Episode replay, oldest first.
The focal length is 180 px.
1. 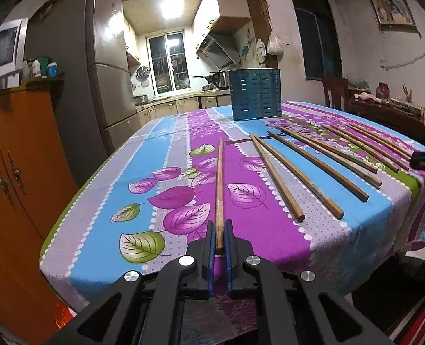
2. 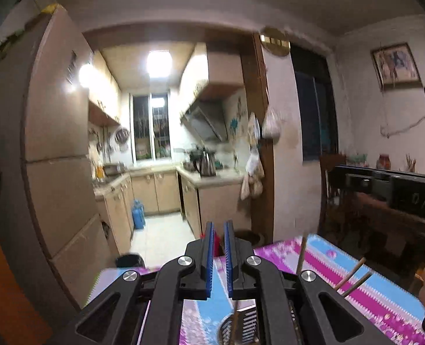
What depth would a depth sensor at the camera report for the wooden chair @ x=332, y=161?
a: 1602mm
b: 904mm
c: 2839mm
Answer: a
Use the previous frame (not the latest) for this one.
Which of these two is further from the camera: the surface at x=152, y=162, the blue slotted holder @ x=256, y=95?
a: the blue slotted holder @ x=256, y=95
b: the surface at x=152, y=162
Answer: a
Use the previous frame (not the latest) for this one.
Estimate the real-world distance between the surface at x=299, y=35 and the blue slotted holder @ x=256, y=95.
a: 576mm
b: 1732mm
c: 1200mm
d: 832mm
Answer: b
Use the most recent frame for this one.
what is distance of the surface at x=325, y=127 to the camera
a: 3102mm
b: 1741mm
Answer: b
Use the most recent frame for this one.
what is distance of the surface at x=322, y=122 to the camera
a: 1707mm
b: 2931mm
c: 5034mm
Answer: a
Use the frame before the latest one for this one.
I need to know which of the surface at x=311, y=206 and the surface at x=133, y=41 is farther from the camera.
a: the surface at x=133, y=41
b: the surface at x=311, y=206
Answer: a
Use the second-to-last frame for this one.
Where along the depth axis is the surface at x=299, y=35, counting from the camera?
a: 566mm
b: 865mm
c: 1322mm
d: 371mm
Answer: c
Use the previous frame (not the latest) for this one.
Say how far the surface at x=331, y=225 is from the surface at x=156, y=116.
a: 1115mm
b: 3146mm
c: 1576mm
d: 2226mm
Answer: b
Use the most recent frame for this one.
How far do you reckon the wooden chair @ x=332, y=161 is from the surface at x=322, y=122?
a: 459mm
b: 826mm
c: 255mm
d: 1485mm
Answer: a
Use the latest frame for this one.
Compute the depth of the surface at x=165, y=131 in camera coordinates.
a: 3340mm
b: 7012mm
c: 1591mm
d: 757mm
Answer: a
